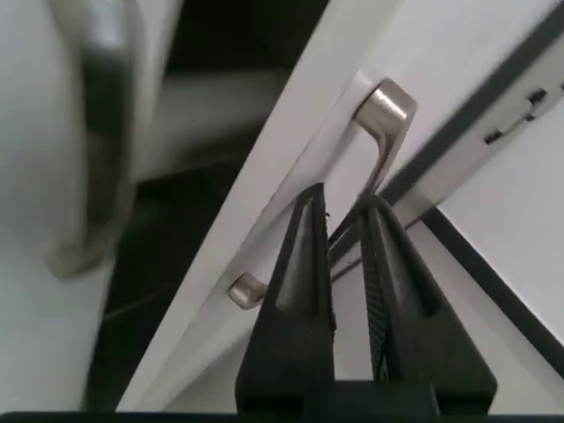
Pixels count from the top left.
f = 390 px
Based on this photo, what's the distance between the spot at pixel (515, 225) and the spot at pixel (476, 246)?
(a) 11.0 centimetres (b) 6.4 centimetres
a
Please determine how far apart the spot at pixel (558, 283) and the spot at pixel (469, 229) are.
(a) 13.8 centimetres (b) 24.1 centimetres
b
Tell me how far into the scene the spot at pixel (469, 229) sits, measured from the camera.
(a) 26.9 centimetres (b) 91.7 centimetres (c) 169.3 centimetres (d) 49.6 centimetres
b
How far from the camera would you say the spot at pixel (558, 283) is?
(a) 48.6 centimetres (b) 27.4 centimetres (c) 152.1 centimetres (d) 85.9 centimetres
d
How far is the spot at pixel (478, 201) from me, looking through this camera?
(a) 92.7 centimetres (b) 24.7 centimetres (c) 47.9 centimetres
a
What's the distance to the spot at pixel (515, 225) from the camera position?
(a) 90.0 centimetres (b) 43.3 centimetres (c) 389.0 centimetres (d) 187.2 centimetres
a
